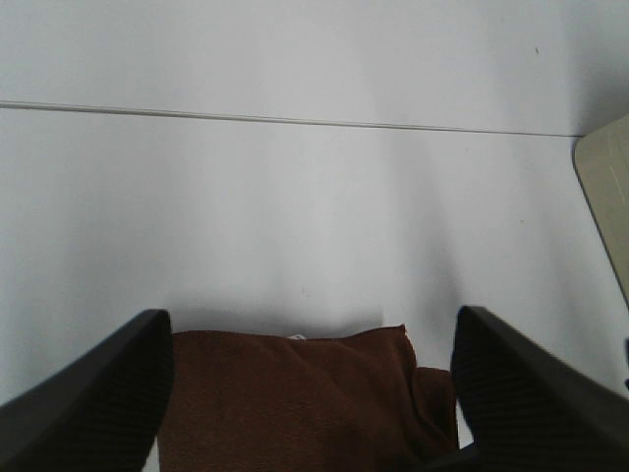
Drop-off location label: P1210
Query: How far do you reckon the point at 596,184 is from the towel seen at 295,392? (Unit: inches)
Result: 14.8
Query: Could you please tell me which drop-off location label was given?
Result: The drop-off location label is P1210.
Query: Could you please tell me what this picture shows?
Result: A piece of dark brown cloth lies on a pale, smooth surface, with dark gripper fingers reaching in from the lower edges.
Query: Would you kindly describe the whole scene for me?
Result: A dark brown piece of fabric lies at the bottom of the view on a plain, light grey surface, between two blurry dark gripper fingers. A thin line crosses the surface in the upper part of the picture. At the right edge there is part of a beige object with a rounded corner.
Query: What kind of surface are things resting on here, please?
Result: It is a smooth, pale grey or white surface with a thin line running across it.
